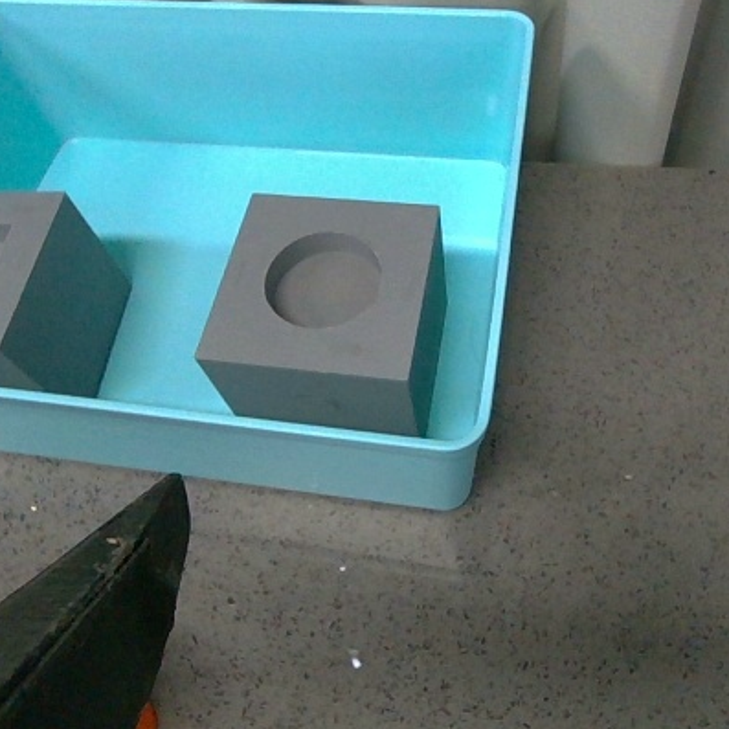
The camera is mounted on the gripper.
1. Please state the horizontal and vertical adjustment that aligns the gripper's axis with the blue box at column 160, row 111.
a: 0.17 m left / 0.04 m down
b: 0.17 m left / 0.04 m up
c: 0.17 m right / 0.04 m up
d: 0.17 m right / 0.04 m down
a
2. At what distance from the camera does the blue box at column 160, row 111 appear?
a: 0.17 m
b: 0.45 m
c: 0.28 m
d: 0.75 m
b
